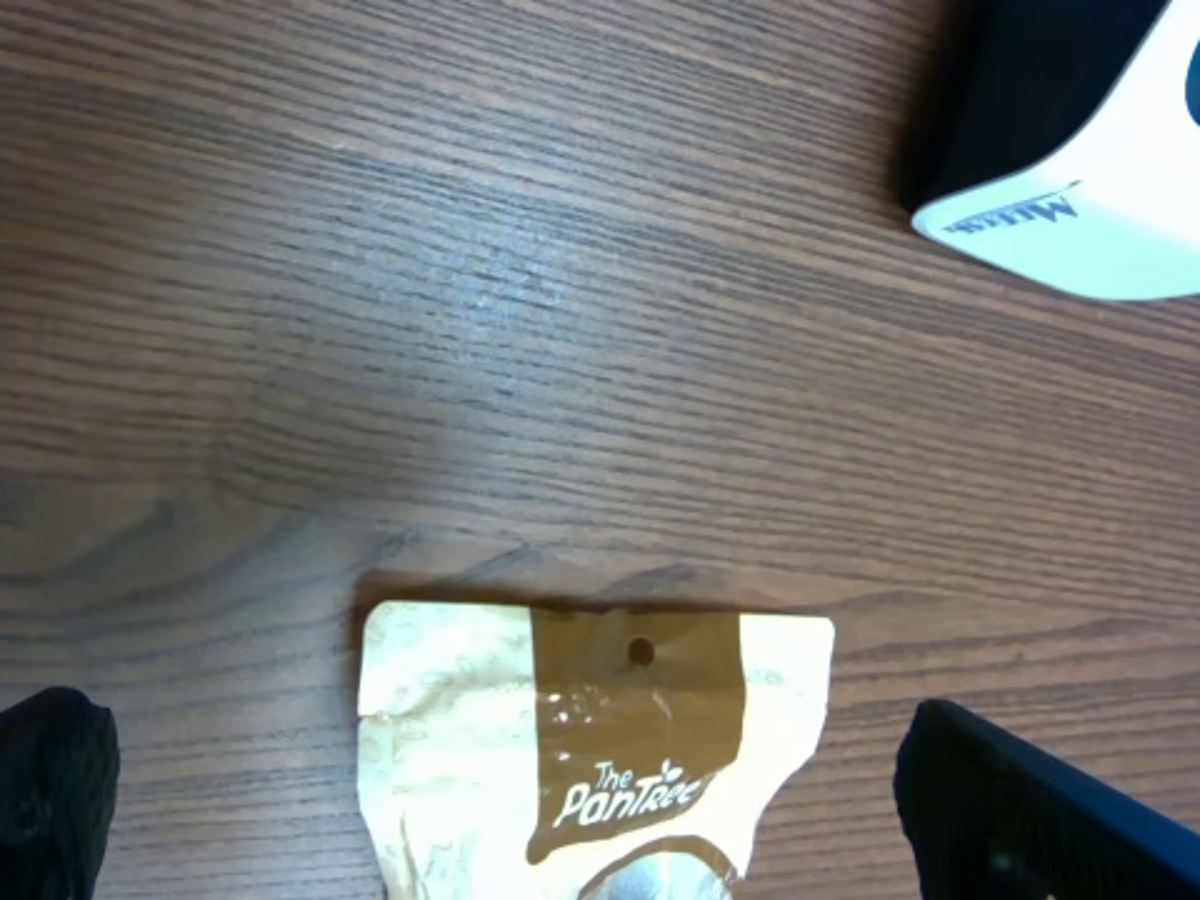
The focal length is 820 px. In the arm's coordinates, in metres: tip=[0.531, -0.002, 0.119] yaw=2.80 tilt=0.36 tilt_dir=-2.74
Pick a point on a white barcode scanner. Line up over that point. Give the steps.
White barcode scanner: at (1101, 176)
Spot straight below the gripper: (364, 484)
Error right in the picture ≈ 0.155 m
Error up in the picture ≈ 0.076 m
Picture right, in the arm's axes = (cos(yaw), sin(yaw)) = (cos(2.80), sin(2.80)) = (-0.942, 0.335)
Picture up, in the arm's axes = (-sin(yaw), cos(yaw)) = (-0.335, -0.942)
Move = error right × picture right + error up × picture up = 0.155 × (-0.942, 0.335) + 0.076 × (-0.335, -0.942) = (-0.171, -0.020) m
Target = tip + move = (0.531, -0.002) + (-0.171, -0.020) = (0.360, -0.022) m
Length of the move = √((-0.171)² + (-0.020)²) = 0.172 m
Lined up before the move (within 0.02 m)? 0.172 ≥ 0.02, so no
